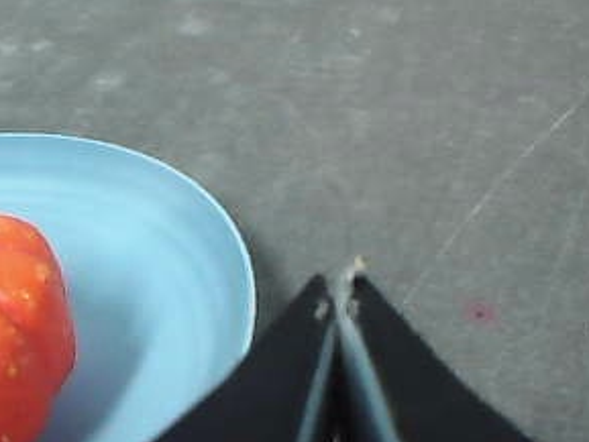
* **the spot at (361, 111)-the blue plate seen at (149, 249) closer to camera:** The blue plate seen at (149, 249)
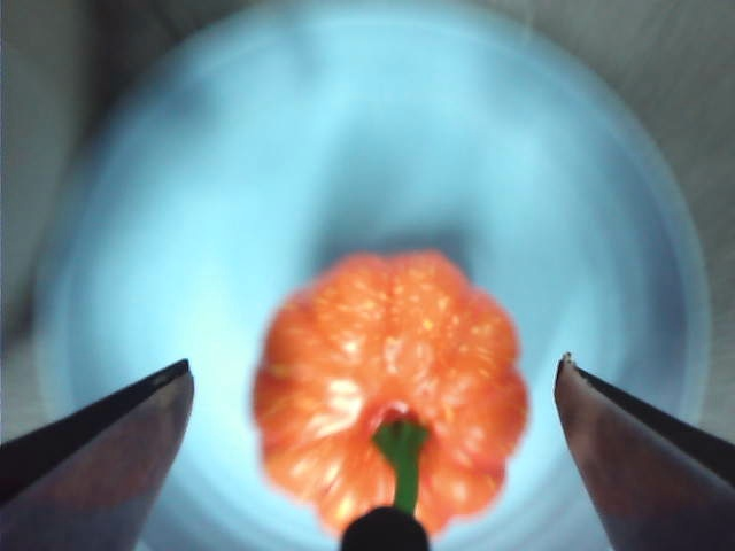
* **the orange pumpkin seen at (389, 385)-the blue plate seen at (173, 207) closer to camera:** The orange pumpkin
